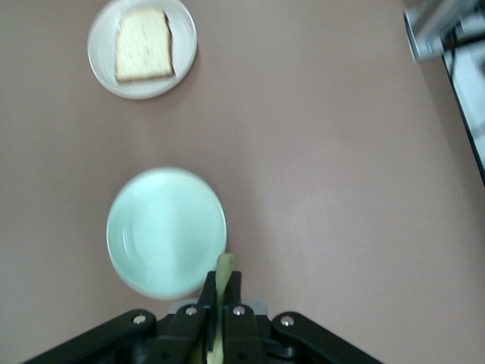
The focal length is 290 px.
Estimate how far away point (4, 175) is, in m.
0.54
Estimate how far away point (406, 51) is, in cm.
48.9
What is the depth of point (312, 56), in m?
0.50
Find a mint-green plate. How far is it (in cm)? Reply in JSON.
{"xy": [165, 229], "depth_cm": 48.7}
